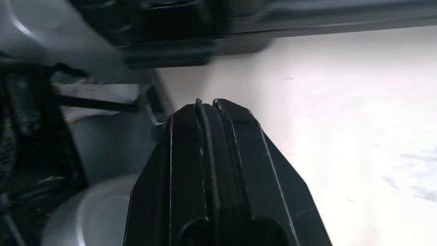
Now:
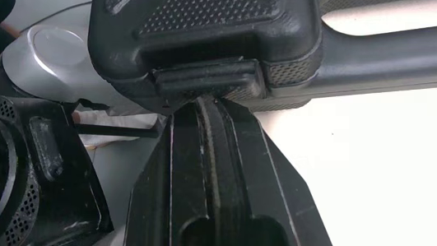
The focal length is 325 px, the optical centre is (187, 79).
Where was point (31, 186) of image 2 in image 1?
[8, 138]
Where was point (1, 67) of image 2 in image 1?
out of view
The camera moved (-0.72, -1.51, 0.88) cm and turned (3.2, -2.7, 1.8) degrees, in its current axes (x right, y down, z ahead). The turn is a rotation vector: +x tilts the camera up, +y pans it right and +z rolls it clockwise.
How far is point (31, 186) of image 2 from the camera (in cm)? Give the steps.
Same point in image 1: (8, 138)
Lens distortion: small
With the camera's turn undone = (8, 138) rotated by (-3.2, 2.7, -1.8) degrees = (28, 161)
Disparity in y = 161 - 186 = -25 px
Pixels from centre = 161 - 79 = 82 px
Depth = (focal length × move down - pixels from centre × move ahead) / disparity = (325 × (-1.51) - 82 × 0.88) / (-25) = (-490.75 - 72.16) / (-25) = -562.91 / (-25) = 22.5 cm
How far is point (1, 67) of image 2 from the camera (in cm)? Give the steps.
Same point in image 1: out of view, so can't triangulate
Estimated depth ≈ 33.0 cm
